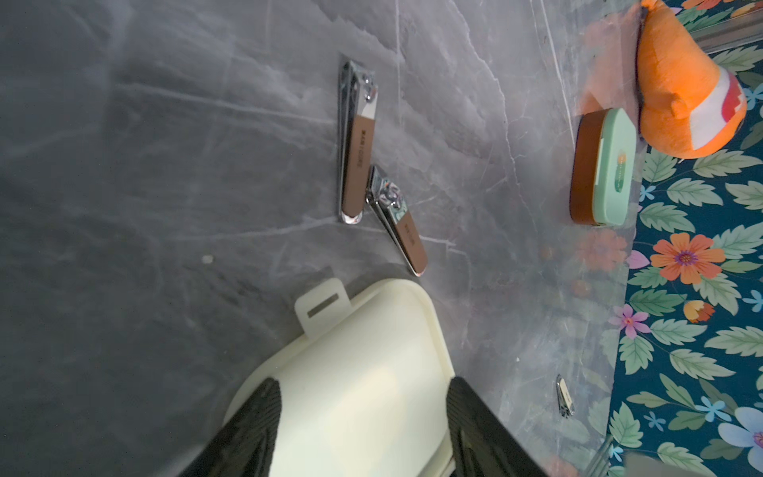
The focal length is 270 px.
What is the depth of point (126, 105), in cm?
7.0
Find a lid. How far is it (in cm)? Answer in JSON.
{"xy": [618, 131], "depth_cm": 26.7}
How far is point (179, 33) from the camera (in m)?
0.075
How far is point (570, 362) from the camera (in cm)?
33.2
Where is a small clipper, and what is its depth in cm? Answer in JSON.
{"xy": [385, 199], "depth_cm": 11.5}
